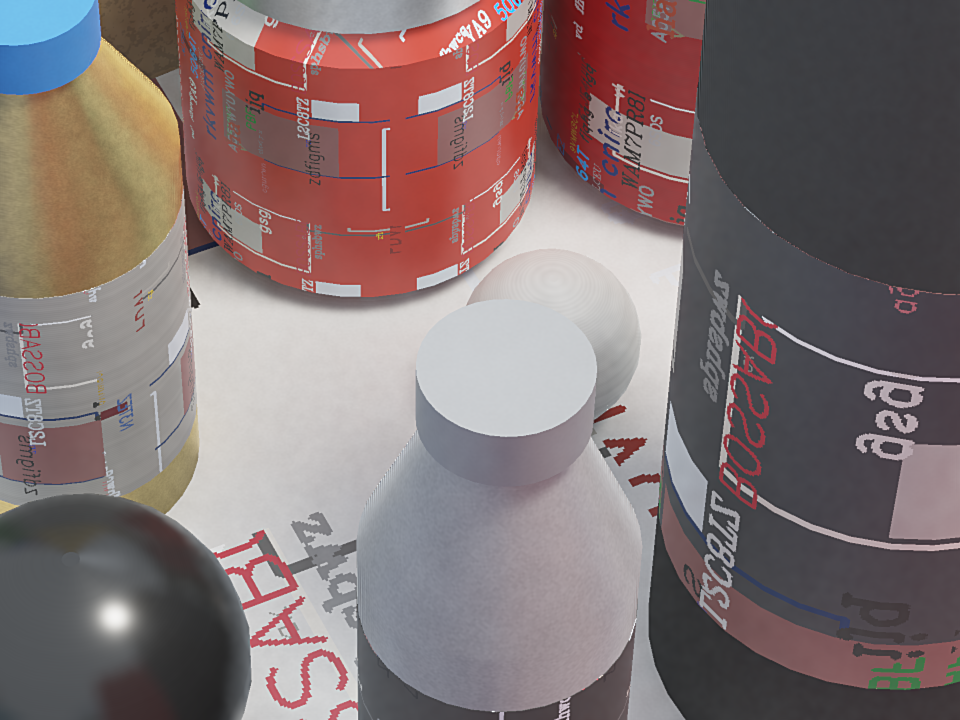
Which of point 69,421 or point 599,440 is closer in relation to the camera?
point 69,421

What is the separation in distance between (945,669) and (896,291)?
0.111 meters

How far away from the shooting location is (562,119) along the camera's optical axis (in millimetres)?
806

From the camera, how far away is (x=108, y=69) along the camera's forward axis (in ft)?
2.205

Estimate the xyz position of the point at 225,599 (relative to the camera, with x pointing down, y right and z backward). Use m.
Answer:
(0.046, -0.049, -0.673)

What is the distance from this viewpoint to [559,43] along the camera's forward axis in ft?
2.598

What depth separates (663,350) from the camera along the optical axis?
0.783 m

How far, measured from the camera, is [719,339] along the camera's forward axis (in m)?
0.630

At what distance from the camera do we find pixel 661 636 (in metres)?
0.715

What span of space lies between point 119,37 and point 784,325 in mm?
262

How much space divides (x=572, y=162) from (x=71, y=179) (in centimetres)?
17.5

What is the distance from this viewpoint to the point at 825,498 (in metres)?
0.635

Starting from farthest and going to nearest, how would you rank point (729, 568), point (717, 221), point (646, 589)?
1. point (646, 589)
2. point (729, 568)
3. point (717, 221)

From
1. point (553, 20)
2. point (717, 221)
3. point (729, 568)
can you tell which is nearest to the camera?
point (717, 221)

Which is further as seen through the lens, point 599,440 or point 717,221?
point 599,440

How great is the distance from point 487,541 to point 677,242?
0.770 feet

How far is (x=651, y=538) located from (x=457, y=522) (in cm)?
17.1

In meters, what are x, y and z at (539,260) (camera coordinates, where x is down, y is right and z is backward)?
(-0.021, 0.013, -0.748)

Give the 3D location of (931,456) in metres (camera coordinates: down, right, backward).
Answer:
(0.017, 0.081, -0.620)

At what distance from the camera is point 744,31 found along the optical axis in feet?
1.885

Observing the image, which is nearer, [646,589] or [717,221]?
[717,221]

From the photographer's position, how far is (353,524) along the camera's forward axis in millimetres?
749

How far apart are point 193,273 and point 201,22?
0.246 feet
